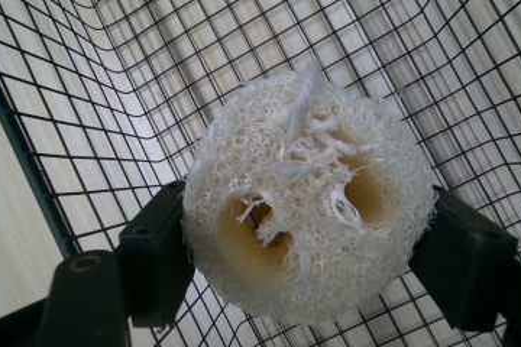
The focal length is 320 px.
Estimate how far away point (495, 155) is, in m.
0.14
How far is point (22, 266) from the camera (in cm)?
17.6
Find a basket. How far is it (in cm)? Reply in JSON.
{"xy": [112, 74], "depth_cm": 16.8}
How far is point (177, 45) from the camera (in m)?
0.16
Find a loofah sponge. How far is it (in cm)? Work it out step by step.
Location: (308, 194)
Edges: (249, 310), (358, 98)
Size in the image = √((358 − 249)² + (310 − 98)²) = 238 px
Physical size ≈ 5.2 cm
Distance from the camera = focal length × physical size ÷ size in the image = 320 × 5.2 ÷ 238 = 7.0 cm
